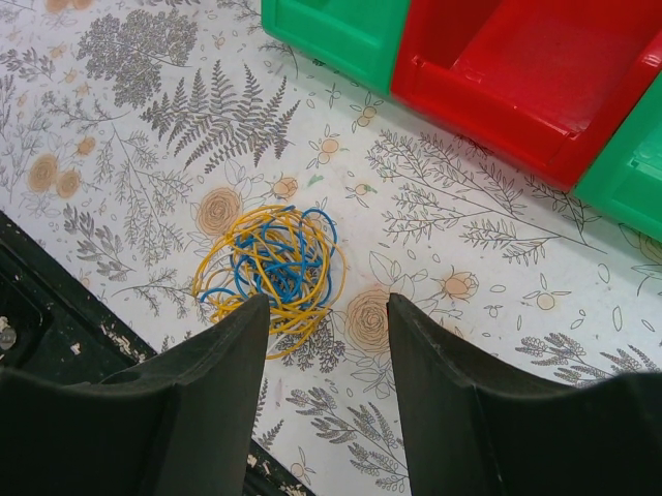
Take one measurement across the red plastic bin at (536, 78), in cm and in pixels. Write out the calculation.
True span ≈ 12.7 cm
Opposite edges: (393, 95), (640, 95)
Span in the image = 640 − 393 = 247 px
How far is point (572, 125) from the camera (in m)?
0.239
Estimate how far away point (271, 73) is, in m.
0.327
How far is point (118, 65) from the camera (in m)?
0.392
